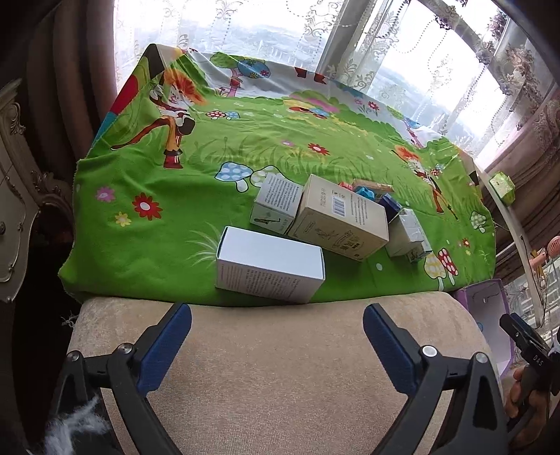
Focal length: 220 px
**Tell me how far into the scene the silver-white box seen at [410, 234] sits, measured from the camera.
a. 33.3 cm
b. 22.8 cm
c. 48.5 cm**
b

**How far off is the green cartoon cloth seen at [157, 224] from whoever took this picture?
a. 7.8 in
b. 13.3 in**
a

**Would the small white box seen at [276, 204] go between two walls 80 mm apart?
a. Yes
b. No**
a

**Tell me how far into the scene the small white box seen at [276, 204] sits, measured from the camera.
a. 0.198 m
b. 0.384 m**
a

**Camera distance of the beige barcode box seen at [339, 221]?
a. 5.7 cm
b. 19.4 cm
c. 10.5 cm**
b

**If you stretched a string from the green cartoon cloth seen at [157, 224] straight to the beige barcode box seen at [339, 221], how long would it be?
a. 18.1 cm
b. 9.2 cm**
a

